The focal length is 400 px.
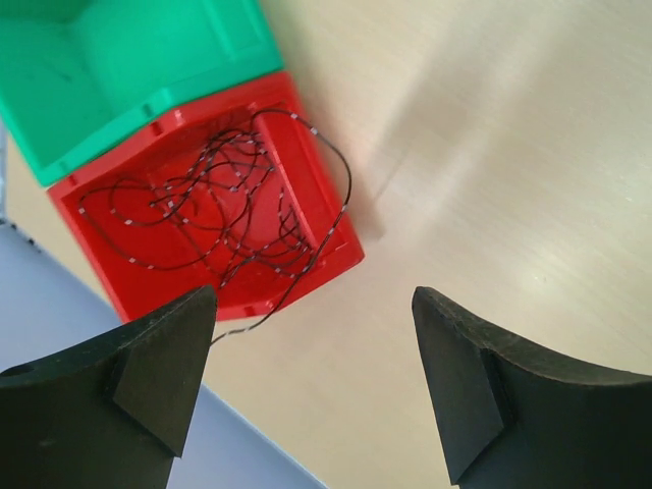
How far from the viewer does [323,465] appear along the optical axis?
0.398 metres

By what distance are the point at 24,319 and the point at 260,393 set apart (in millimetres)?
273

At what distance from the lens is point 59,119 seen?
0.278 m

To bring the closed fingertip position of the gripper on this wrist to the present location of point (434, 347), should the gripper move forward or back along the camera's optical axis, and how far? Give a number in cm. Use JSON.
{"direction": "back", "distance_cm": 2.6}

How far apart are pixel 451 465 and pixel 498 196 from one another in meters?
0.163

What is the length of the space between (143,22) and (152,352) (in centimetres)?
26.9

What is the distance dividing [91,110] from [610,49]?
1.082 feet

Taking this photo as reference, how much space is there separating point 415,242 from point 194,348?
0.170 m

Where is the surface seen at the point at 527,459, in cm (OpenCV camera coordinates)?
(3.5, 3.7, 6.9)

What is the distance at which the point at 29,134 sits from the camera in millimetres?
261

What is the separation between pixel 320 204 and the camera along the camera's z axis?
238mm

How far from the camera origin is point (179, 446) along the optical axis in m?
0.117

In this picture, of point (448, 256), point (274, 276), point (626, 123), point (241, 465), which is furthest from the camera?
point (241, 465)

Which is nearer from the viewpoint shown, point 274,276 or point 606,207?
point 606,207

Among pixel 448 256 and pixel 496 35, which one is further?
pixel 448 256

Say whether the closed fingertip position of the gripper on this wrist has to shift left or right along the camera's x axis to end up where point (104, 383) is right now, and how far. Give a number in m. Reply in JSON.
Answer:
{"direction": "left", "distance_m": 0.039}

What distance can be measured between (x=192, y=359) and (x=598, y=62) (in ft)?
0.719

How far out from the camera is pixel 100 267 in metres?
0.284

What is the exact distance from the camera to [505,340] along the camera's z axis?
0.300 ft

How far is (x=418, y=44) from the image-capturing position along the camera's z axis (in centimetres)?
21.4

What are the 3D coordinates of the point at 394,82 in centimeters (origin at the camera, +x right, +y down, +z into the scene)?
(3.8, -9.6, 22.6)

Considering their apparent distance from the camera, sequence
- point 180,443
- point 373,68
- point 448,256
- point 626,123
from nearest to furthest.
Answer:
point 180,443
point 626,123
point 373,68
point 448,256

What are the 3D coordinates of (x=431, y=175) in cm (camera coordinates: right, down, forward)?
(6.2, -4.5, 23.9)

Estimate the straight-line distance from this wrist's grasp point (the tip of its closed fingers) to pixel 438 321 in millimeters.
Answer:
49

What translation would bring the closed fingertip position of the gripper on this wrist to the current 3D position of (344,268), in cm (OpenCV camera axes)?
(1.5, -0.5, 9.3)

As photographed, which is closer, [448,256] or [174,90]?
[174,90]

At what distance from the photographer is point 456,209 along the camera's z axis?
0.791 ft
